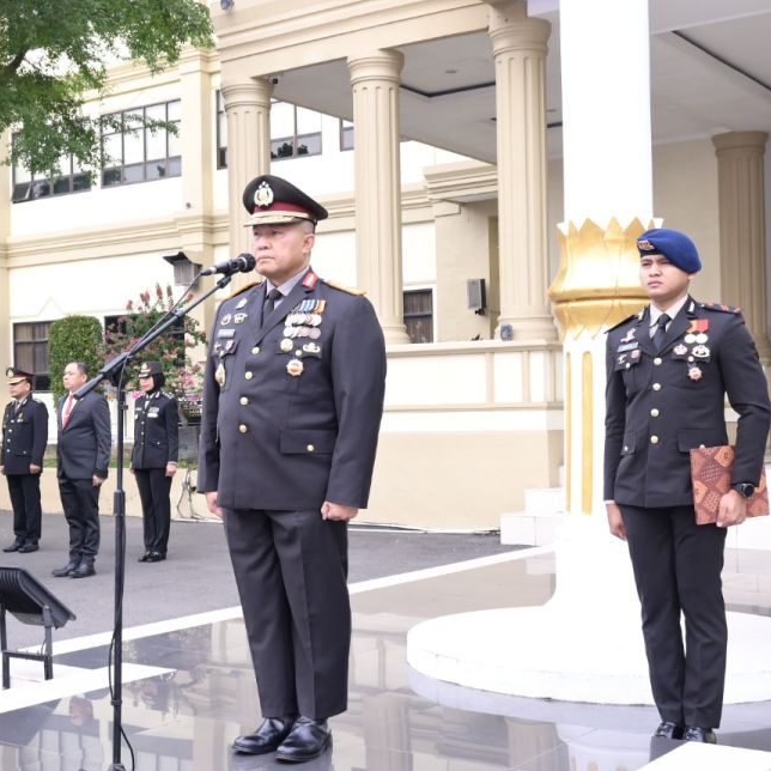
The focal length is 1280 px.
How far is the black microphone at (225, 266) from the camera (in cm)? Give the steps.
Edge pixels: (199, 273), (255, 260)
Actual size parallel to the image plane: about 17.6 cm
Size in the image = sqrt((255 - 199)^2 + (273 - 260)^2) = 57 px
Distance = focal length * actual size / size in the image = 1280 * 17.6 / 57 = 395.2 cm
